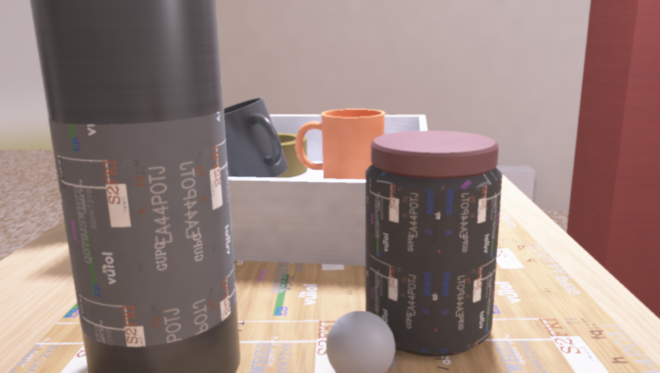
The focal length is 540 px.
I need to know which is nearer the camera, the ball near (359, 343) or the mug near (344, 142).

The ball.

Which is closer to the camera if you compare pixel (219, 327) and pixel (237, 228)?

Pixel (219, 327).

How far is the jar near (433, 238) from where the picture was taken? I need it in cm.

31 cm.

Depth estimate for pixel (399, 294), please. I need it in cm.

33 cm.

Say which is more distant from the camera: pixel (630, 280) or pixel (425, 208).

Pixel (630, 280).

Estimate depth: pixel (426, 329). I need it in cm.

32 cm.

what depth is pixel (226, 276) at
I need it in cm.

30 cm.

